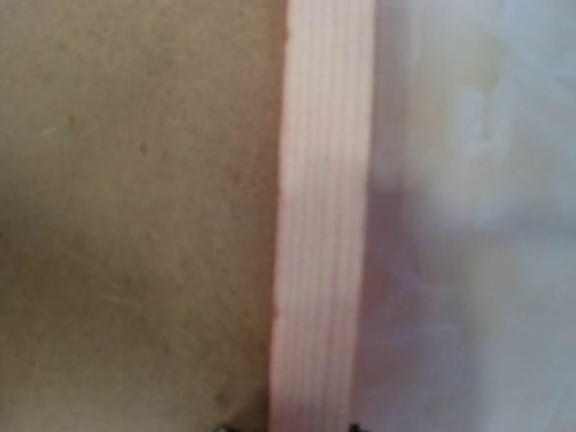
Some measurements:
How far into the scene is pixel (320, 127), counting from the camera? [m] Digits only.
0.078
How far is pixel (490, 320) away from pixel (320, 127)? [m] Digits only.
0.056
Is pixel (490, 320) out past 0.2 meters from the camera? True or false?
False
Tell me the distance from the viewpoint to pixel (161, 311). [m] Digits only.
0.094
